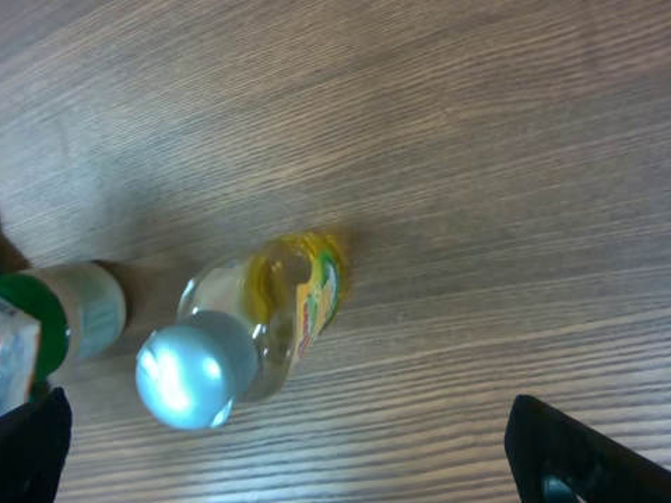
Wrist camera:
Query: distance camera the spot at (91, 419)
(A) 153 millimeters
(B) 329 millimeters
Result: B
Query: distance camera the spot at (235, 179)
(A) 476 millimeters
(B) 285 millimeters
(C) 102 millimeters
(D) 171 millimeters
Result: B
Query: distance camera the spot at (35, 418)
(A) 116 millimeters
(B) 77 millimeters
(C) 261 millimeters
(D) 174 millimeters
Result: B
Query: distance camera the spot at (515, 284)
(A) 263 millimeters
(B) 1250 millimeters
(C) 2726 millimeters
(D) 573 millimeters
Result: A
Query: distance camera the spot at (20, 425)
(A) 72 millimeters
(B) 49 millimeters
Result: A
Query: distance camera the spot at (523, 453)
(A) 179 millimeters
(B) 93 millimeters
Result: B
